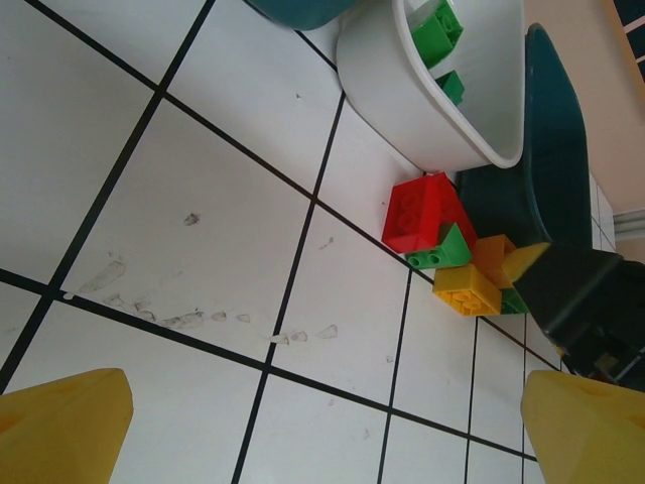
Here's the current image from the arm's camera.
Input: left/right distance from the fingertips to the white container at column 423, row 111
Report lengths in cm. Return JSON. Use signs: + is right.
Output: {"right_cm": 6.2}
Input: How far is it, along the gripper's heading, from the fingertips to the white container at column 423, row 111? Report lengths in cm. Return JSON.
Output: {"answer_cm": 19.2}
Input: In the gripper's frame, what's the up/down move from the current aim to the white container at column 423, row 111? Report lengths in cm. Return JSON. Use signs: + is down.
Output: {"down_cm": -3.6}
